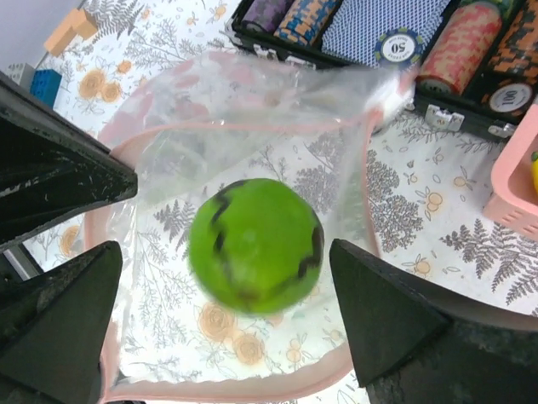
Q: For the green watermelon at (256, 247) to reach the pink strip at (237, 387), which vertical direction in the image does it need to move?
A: Down.
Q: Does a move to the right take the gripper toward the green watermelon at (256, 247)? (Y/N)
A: Y.
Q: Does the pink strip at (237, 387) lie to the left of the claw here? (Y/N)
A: N.
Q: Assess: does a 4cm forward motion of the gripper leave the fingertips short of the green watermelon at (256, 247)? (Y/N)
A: N.
